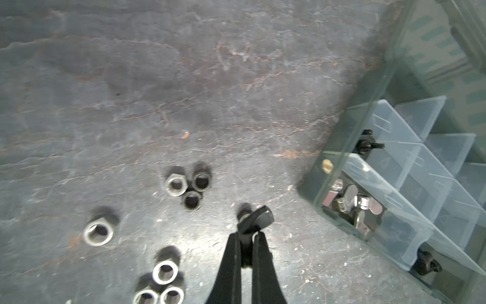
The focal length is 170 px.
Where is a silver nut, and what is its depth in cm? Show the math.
Pixel: (176, 183)
Edge pixels: (173, 173), (178, 195)
Size in pixels = sqrt((178 - 173)**2 + (195 - 173)**2) = 23 px
True size ~ 2.3 cm
Distance = focal length * true size / size in pixels = 170 * 2.3 / 23 = 17.0 cm
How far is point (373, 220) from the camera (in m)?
0.26
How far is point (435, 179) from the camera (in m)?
0.24
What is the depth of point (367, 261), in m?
0.26
